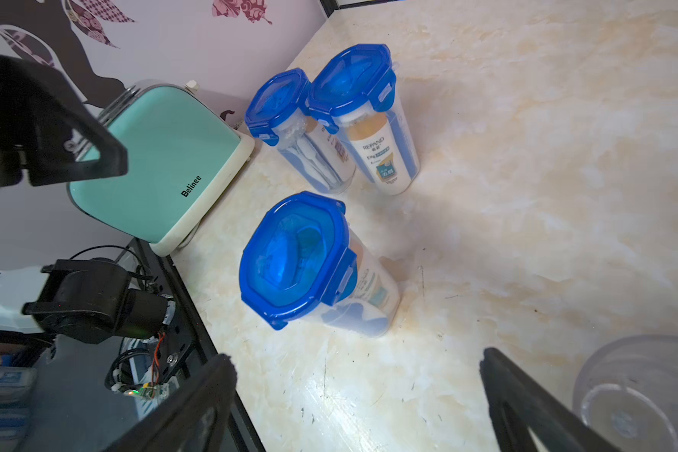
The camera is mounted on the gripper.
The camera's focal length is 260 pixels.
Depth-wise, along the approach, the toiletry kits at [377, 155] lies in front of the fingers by 0.213 m.
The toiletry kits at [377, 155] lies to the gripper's right.
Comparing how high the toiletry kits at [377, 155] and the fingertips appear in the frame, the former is higher.
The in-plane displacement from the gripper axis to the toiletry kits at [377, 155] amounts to 0.019 m to the right and 0.023 m up.
